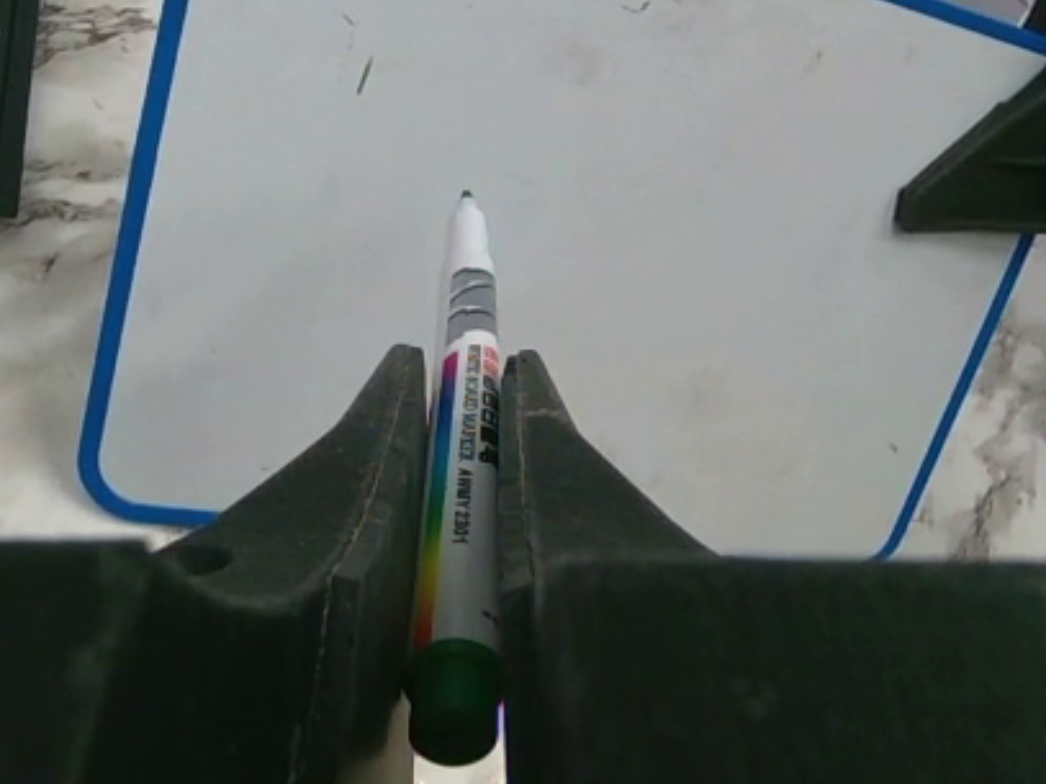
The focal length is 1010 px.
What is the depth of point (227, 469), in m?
0.302
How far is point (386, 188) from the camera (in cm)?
27.6
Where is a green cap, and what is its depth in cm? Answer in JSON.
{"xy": [451, 687], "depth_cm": 8.8}
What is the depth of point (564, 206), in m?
0.293
